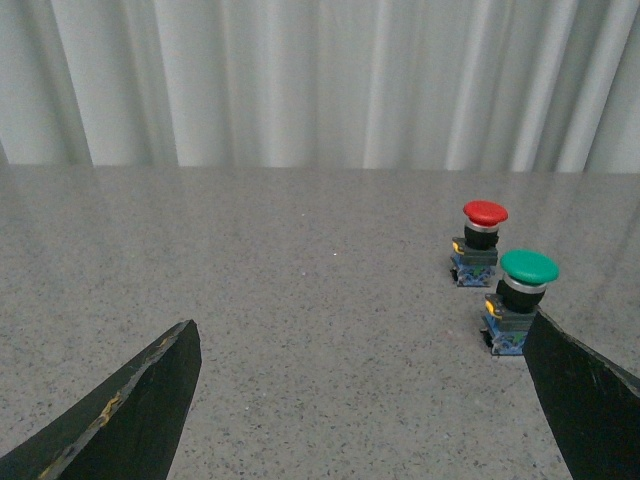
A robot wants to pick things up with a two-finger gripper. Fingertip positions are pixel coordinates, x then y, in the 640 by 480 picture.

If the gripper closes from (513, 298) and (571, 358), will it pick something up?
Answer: No

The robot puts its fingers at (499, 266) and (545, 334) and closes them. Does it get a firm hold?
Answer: Yes

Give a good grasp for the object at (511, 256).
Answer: [[478, 284], [564, 310]]

